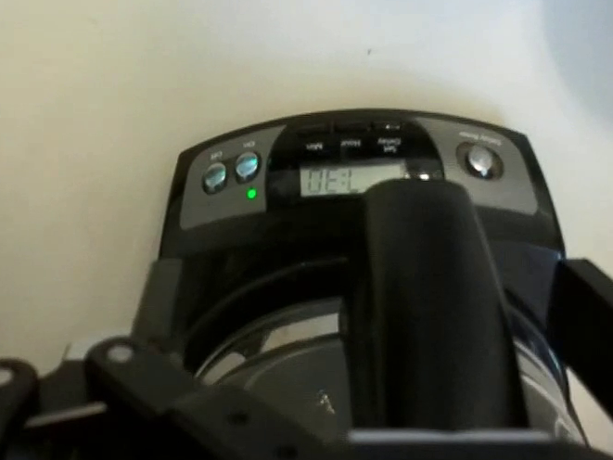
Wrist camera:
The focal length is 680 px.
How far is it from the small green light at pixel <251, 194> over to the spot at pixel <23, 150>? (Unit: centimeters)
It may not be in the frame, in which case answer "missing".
~10.7 cm.
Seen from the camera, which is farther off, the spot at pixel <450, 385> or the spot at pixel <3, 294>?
The spot at pixel <3, 294>.
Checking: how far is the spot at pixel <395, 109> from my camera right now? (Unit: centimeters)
~26.8 cm.
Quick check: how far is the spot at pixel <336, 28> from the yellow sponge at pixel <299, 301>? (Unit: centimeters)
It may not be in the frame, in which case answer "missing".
missing
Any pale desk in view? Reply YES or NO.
YES.
